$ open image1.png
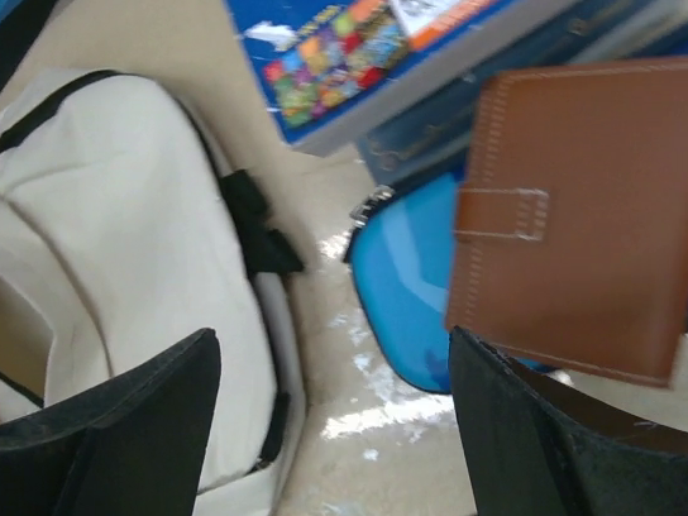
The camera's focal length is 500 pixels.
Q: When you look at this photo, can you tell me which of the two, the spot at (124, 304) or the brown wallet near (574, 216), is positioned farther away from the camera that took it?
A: the spot at (124, 304)
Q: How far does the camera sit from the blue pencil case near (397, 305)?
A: about 22.4cm
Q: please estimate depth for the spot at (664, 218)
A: about 16.0cm
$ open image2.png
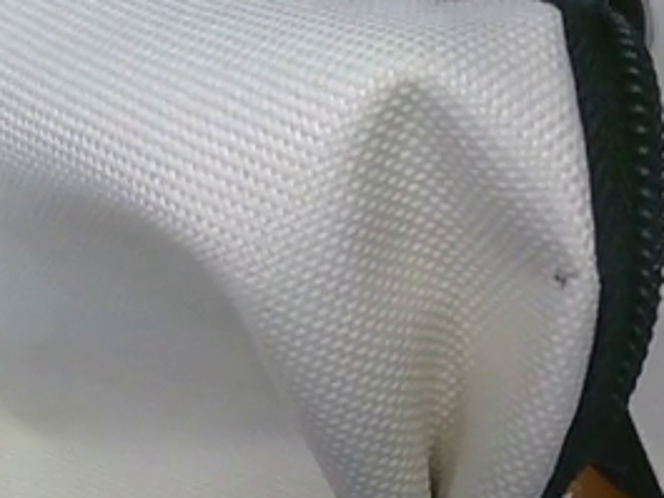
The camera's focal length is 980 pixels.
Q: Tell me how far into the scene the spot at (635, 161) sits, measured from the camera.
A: about 9.6cm
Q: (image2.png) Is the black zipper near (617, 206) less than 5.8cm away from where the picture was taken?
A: no
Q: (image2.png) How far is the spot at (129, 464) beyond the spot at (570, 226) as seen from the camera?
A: about 6.3cm
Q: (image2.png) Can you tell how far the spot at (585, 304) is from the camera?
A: about 9.1cm
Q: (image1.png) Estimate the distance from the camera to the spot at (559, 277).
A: about 17.5cm
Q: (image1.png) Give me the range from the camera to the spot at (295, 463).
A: about 30.1cm
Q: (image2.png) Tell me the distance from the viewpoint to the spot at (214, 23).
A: about 10.5cm
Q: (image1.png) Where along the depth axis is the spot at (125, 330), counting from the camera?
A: about 33.9cm
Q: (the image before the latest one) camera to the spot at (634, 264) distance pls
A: about 16.3cm
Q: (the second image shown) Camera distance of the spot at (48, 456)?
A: about 16.1cm
